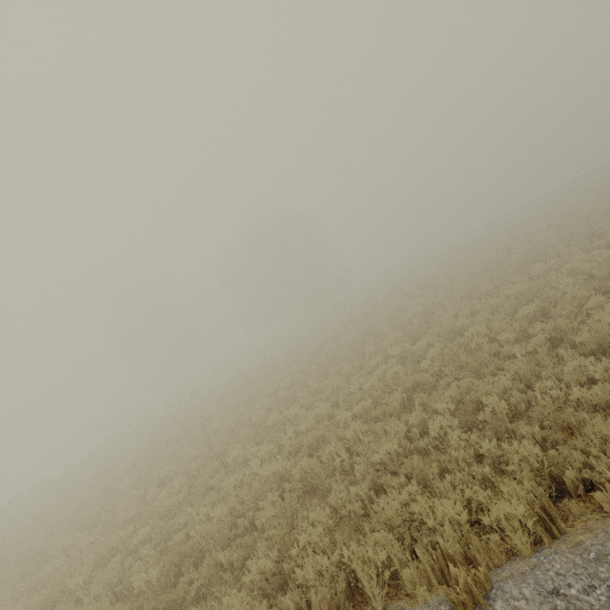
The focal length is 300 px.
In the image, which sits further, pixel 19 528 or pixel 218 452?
pixel 19 528

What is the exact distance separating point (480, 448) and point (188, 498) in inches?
312

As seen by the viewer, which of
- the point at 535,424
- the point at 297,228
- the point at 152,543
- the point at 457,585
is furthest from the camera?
the point at 297,228

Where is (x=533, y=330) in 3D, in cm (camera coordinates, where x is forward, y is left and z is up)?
(776, -581, -64)

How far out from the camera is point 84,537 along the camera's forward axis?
954 centimetres

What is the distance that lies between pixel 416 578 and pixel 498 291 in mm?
12538

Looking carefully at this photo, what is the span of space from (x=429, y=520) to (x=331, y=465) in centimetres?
324

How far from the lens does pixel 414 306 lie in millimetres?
17016

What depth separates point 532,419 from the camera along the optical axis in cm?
537

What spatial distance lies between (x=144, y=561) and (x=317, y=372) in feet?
27.3

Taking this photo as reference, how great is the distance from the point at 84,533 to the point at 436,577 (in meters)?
11.6

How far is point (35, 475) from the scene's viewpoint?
1358 inches

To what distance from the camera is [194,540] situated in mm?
6512

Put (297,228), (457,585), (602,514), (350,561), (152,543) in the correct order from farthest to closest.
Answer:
(297,228)
(152,543)
(350,561)
(602,514)
(457,585)

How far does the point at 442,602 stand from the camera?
3180 mm

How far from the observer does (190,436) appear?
1448cm

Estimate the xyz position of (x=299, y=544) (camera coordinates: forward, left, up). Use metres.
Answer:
(4.78, 0.08, -3.76)

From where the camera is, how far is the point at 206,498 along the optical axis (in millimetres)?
8023

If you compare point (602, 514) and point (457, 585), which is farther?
point (602, 514)

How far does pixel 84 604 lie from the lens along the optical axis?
646 cm

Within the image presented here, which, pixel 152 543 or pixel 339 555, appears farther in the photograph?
pixel 152 543
